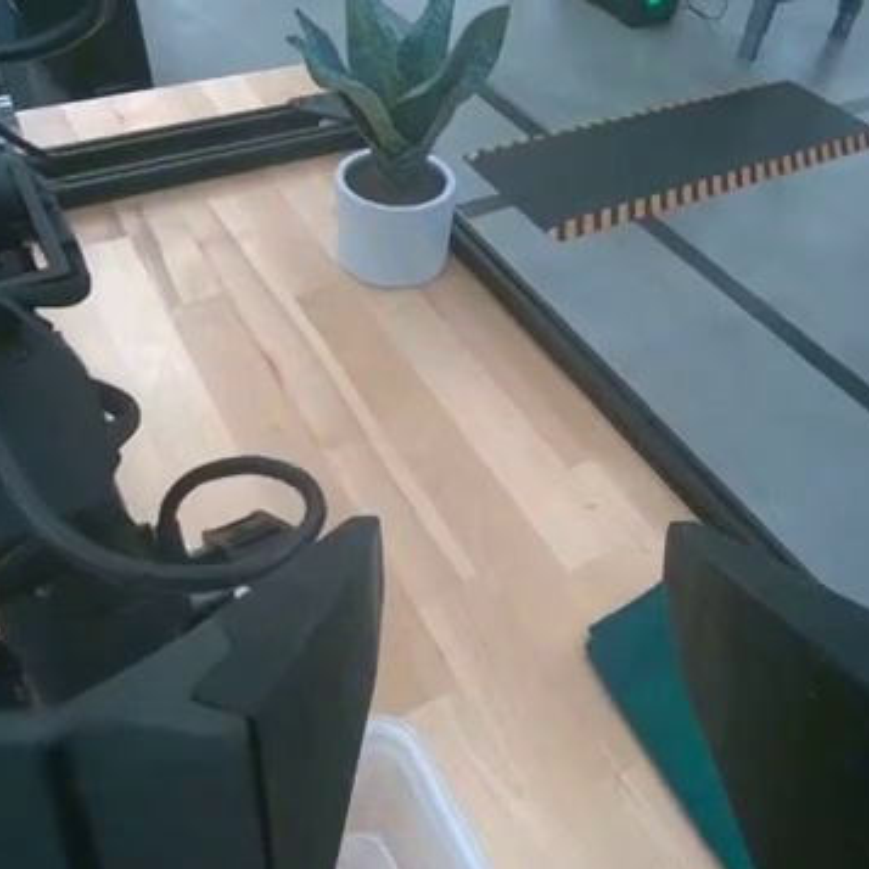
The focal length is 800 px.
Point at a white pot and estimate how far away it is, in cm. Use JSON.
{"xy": [393, 239], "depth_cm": 62.1}
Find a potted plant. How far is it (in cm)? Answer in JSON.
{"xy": [402, 81], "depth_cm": 54.7}
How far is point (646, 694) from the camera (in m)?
0.42
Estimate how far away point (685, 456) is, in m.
0.53
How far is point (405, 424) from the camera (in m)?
0.55
